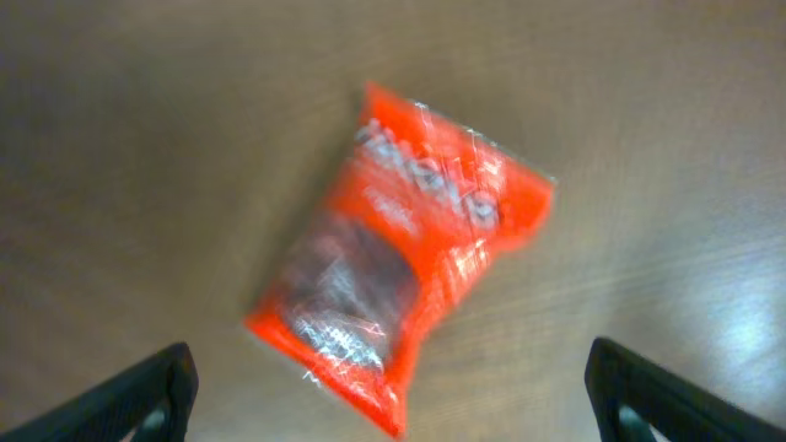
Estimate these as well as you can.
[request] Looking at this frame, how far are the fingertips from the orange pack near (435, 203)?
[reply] 13.4 centimeters
